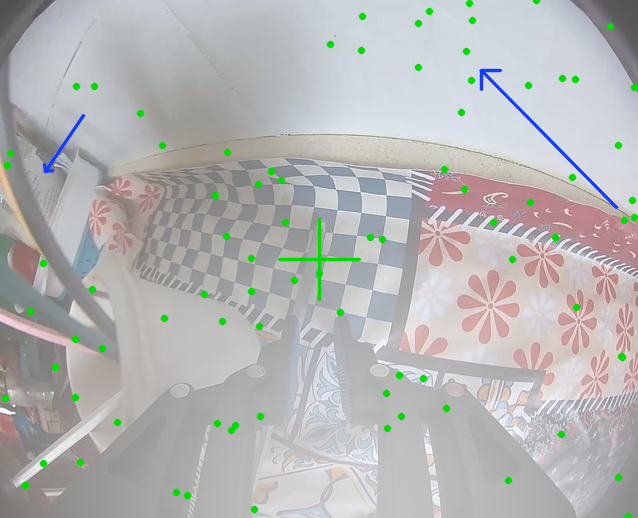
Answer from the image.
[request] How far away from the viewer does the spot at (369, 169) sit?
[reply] Around 10.4 cm.
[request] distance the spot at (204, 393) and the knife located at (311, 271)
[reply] They're about 9.2 cm apart.
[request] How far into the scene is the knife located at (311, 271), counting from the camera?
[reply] Roughly 14.4 cm.
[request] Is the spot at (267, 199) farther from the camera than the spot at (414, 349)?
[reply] Yes.
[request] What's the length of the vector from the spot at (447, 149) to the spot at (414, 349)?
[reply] ~10.0 cm
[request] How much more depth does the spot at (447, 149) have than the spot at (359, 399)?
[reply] Around 2.2 cm deeper.
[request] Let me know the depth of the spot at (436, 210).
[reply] 12.4 cm.
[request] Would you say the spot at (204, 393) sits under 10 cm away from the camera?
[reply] Yes.
